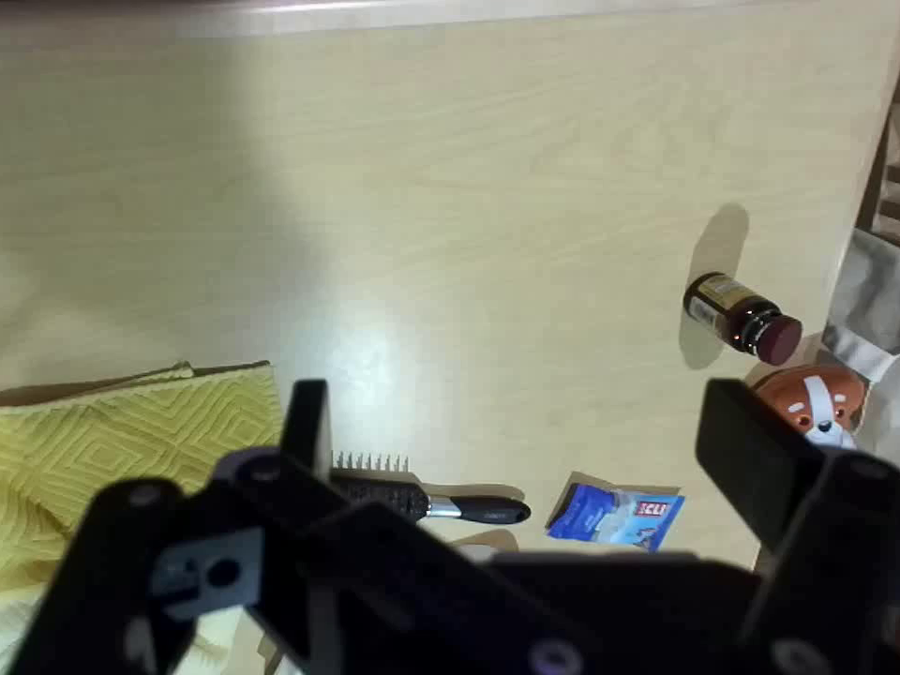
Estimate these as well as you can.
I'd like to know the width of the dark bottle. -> 4.5 centimeters.
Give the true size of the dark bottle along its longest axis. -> 9.7 centimeters.
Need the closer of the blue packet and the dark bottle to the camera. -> The dark bottle.
